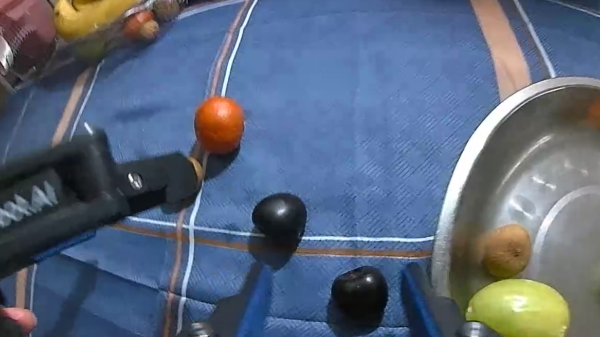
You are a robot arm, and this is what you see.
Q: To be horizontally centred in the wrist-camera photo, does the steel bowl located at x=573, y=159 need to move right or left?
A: Left
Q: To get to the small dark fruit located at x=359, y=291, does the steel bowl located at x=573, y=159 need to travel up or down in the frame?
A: Down
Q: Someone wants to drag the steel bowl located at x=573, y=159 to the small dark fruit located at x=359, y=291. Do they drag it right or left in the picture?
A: Left
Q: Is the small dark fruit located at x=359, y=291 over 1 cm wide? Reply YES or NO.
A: YES
